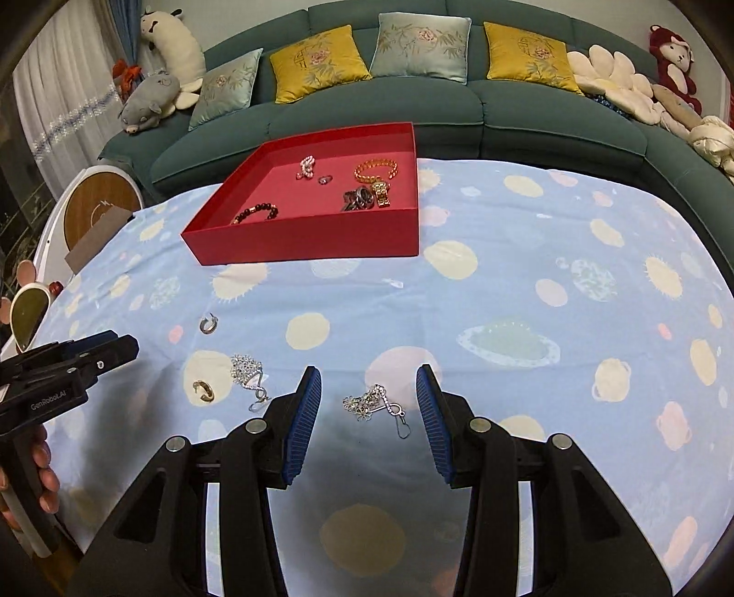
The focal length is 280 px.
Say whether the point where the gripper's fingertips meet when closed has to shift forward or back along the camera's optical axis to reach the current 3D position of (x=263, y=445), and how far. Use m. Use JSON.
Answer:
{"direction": "back", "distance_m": 0.062}

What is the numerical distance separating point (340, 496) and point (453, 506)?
63 millimetres

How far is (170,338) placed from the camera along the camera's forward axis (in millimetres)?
223

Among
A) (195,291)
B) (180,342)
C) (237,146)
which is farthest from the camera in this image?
(237,146)

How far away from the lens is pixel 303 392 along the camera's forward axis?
93 mm

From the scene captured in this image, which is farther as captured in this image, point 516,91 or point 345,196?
point 516,91

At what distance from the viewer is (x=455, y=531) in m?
0.107

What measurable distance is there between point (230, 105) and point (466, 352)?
143.9 cm

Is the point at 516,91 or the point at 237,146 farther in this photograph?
the point at 237,146

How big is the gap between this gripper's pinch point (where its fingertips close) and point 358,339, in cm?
6.7

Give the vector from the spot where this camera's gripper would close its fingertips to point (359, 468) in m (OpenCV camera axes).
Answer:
(-0.006, 0.060, 0.010)

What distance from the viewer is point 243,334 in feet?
0.700

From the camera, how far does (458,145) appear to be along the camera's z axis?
2.553 feet

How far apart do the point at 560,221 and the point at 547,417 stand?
0.210 m

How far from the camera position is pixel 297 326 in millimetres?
210

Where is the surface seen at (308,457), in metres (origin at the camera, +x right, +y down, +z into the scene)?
(-0.035, 0.095, 0.147)

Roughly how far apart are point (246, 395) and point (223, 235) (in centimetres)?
15.2

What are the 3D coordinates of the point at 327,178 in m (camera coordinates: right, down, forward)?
(-0.054, -0.161, 0.356)

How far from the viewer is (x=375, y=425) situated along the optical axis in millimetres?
155

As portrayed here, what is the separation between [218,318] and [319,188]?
8.31 inches

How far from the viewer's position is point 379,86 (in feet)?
2.639

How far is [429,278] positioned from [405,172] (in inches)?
7.38

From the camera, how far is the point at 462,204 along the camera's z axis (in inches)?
10.91

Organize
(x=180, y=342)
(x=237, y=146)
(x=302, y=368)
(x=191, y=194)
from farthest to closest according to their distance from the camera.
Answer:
(x=237, y=146)
(x=191, y=194)
(x=180, y=342)
(x=302, y=368)

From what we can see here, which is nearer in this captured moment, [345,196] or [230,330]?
[230,330]

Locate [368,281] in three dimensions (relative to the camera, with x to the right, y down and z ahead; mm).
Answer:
(1, -13, 227)

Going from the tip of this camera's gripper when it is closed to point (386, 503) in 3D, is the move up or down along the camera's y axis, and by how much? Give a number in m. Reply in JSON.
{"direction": "down", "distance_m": 0.076}
